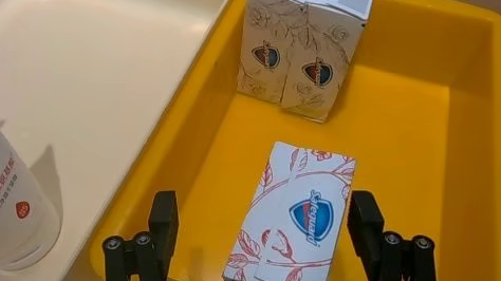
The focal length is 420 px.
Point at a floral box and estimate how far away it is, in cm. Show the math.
Position in the image: (284, 245)
Opposite edges: (249, 212), (337, 236)
Size in pixels = sqrt((337 - 249)^2 + (236 - 212)^2) = 91 px
Real size ≈ 3.4 cm
Distance = focal length * real size / size in pixels = 420 * 3.4 / 91 = 15.7 cm
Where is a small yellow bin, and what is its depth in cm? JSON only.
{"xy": [423, 110], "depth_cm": 31.4}
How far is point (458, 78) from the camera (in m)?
0.31
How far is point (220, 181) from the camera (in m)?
0.28
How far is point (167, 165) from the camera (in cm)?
21.7
